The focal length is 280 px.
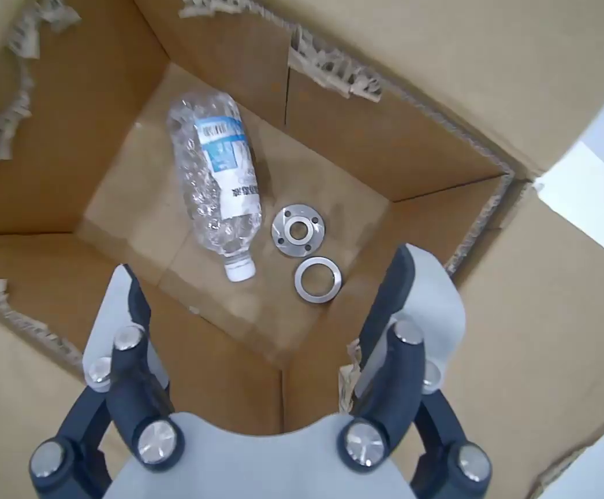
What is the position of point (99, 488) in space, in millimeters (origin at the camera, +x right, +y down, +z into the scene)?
(-49, 59, 62)

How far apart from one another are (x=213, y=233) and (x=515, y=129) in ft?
0.772

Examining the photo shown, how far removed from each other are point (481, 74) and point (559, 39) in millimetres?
44

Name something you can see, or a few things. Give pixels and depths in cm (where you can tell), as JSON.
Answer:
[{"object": "clear plastic bottle", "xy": [215, 177]}, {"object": "plain metal ring", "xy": [319, 278]}, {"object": "metal flange disc", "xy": [297, 232], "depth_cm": 31.2}]

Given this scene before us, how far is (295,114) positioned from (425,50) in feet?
0.408

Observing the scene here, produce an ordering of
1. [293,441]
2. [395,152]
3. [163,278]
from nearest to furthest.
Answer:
[293,441], [395,152], [163,278]

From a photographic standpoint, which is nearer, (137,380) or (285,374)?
(137,380)

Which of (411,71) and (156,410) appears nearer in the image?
(156,410)

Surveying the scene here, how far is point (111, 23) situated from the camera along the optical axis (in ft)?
0.613

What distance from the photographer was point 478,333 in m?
0.171

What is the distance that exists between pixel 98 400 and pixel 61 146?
24.0 centimetres

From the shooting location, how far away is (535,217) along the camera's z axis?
6.46 inches

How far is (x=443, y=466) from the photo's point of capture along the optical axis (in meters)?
0.071

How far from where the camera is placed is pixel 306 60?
0.161 m

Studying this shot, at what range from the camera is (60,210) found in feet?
0.831

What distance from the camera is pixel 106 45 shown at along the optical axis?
0.195 metres

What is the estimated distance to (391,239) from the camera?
0.265 meters

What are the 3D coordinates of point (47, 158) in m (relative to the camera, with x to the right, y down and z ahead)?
(-0.210, -0.074, 0.203)
